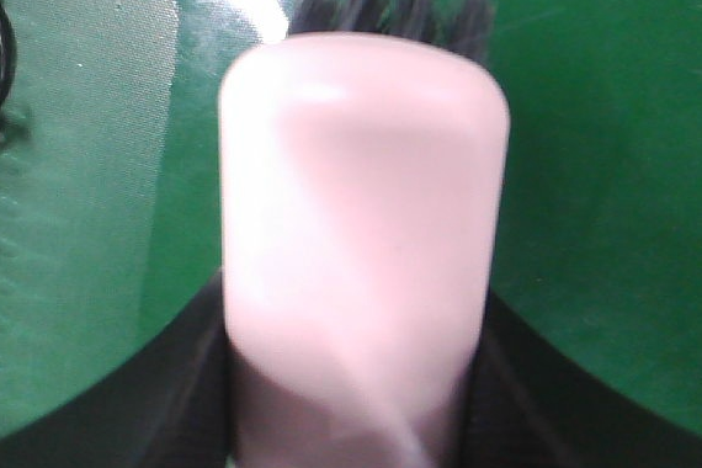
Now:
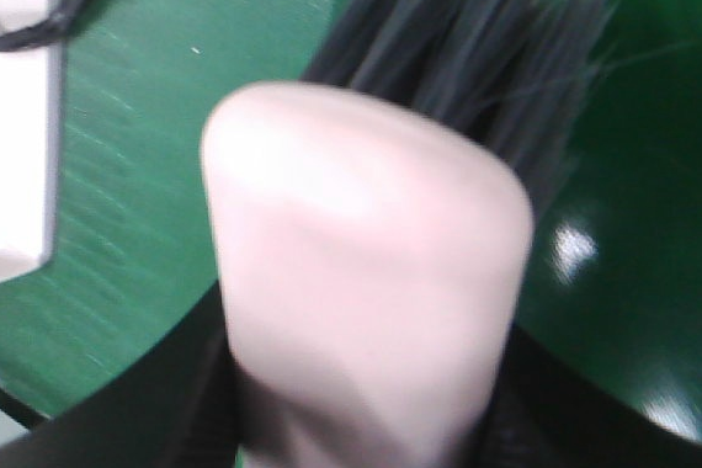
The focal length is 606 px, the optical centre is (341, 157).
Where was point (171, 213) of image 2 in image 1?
[55, 200]
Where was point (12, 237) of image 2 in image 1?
out of view
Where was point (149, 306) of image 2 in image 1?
[37, 290]
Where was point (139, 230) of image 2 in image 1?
[27, 223]
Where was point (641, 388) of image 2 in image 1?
hidden
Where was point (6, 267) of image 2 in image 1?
out of view
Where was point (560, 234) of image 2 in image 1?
hidden
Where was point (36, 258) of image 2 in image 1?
out of view
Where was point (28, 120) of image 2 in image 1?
out of view
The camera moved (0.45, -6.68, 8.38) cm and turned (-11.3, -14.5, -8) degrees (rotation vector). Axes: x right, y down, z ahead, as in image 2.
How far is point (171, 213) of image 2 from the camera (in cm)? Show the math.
Same point in image 1: (55, 200)
Lens distortion: small
Corrected for the turn = (55, 200) rotated by (11.3, 14.5, 8) degrees = (229, 54)
Shift in y = 54 − 213 = -159 px
Pixels from centre = 54 − 157 = -103 px
Depth = (focal length × move down − pixels from centre × move ahead) / shift = (606 × (-6.68) − (-103) × 8.38) / (-159) = (-4048.08 − (-863.14)) / (-159) = -3184.94 / (-159) = 20.0 cm
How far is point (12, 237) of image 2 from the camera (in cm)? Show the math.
Same point in image 1: out of view, so can't triangulate
Estimated depth ≈ 23.2 cm
